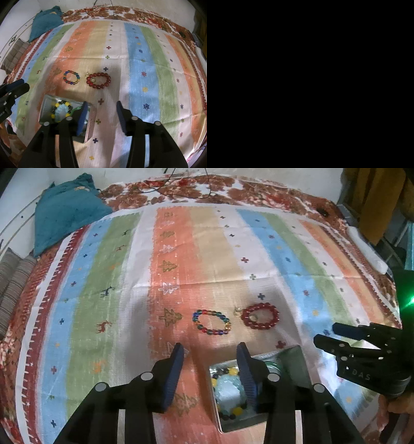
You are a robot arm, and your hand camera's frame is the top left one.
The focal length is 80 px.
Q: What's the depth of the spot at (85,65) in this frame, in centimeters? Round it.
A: 29
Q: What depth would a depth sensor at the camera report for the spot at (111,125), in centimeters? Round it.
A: 19
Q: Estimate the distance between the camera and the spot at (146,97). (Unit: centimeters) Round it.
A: 22
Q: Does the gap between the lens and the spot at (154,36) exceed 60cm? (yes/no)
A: no
